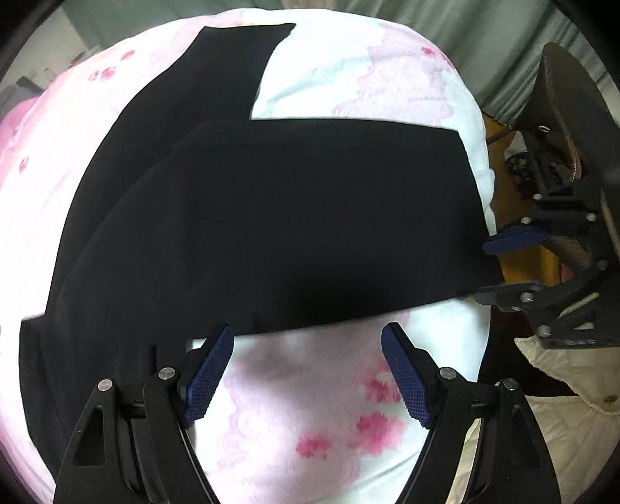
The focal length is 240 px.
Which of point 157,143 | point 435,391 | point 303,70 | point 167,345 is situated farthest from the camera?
point 303,70

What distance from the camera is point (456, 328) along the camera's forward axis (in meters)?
0.173

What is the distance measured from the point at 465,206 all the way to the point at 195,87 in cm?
29.8

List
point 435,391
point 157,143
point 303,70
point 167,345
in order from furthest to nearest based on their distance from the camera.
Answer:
point 303,70
point 157,143
point 167,345
point 435,391

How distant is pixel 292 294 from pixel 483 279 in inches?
6.95

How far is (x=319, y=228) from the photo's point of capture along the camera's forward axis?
16.9 cm

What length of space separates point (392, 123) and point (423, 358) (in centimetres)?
21.1

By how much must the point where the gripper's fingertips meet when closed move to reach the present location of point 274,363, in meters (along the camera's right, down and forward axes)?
(-0.022, 0.035, 0.026)

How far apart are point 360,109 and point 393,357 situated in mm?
222

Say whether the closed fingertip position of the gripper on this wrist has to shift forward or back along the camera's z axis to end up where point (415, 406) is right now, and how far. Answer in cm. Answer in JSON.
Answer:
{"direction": "back", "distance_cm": 6.2}

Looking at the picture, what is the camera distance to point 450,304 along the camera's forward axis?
0.573ft

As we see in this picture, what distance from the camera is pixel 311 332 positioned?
163 mm

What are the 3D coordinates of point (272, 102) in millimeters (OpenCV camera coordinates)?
(-33, -156, 190)

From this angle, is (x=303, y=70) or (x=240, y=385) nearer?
(x=240, y=385)

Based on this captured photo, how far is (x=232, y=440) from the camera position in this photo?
0.480ft

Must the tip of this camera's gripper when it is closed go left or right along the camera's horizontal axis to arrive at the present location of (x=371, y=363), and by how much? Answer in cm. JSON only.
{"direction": "right", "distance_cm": 4.9}

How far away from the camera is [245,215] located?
16.5 cm

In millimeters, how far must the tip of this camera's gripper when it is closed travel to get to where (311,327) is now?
34

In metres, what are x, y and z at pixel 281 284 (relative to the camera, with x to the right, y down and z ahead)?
(-0.018, 0.014, 0.163)

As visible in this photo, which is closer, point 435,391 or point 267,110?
point 435,391

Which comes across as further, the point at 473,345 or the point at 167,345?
the point at 473,345

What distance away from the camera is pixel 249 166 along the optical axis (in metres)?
0.170

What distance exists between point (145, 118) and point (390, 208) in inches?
10.21

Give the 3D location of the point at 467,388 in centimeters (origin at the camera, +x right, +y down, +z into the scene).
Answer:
(5.6, 4.3, 6.0)

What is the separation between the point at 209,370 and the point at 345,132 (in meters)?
0.201

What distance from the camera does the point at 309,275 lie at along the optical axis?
0.540 ft

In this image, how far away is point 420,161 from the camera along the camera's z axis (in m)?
0.188
